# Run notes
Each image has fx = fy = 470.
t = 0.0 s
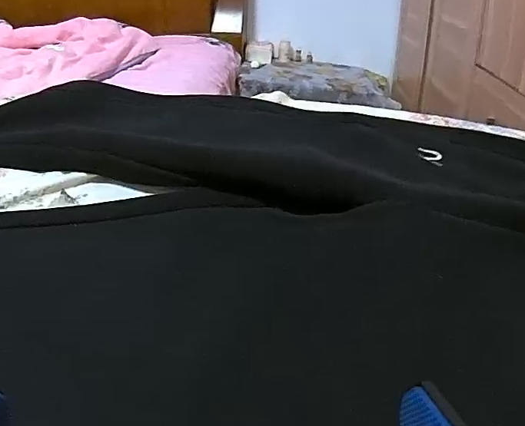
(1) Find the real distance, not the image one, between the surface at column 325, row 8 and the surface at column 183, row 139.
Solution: 1.59m
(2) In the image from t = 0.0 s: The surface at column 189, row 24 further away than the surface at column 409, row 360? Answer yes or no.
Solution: yes
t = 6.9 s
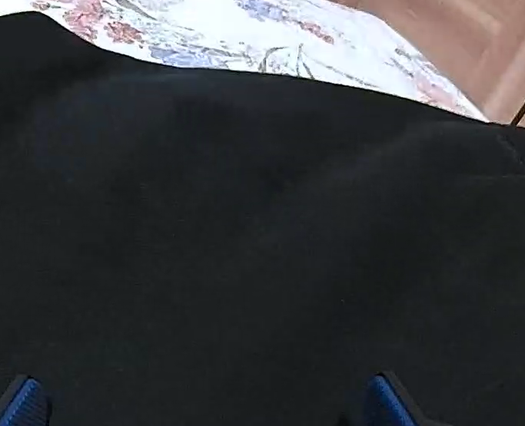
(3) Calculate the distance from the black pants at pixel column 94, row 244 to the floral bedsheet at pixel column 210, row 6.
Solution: 0.33m
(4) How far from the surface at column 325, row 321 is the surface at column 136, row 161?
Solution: 0.10m
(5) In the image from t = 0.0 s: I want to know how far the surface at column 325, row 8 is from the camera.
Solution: 1.79m
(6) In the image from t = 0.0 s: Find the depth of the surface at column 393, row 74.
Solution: 1.88m
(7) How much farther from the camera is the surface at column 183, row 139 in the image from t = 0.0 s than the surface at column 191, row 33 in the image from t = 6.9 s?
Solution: 0.09m
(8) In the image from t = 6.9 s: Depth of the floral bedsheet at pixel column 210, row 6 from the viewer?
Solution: 0.41m
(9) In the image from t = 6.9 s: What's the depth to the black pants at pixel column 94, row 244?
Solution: 0.16m
